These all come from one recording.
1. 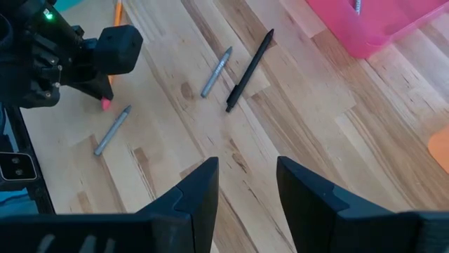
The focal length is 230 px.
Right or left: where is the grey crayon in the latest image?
left
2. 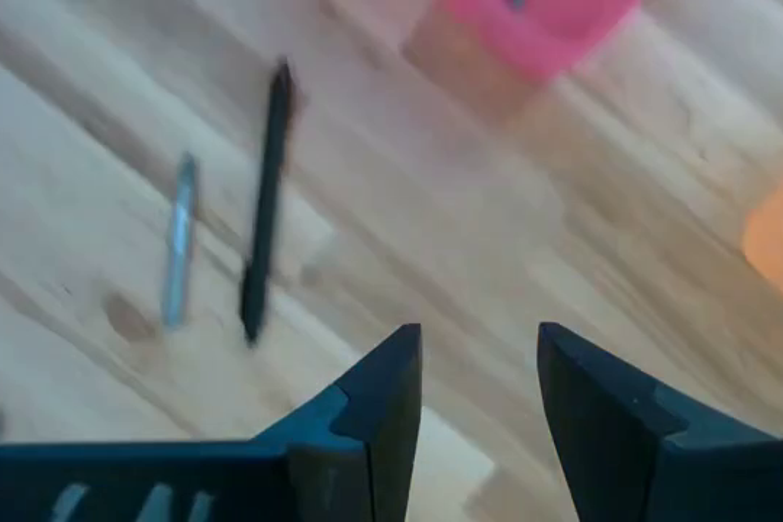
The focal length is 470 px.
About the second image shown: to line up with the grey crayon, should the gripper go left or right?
left
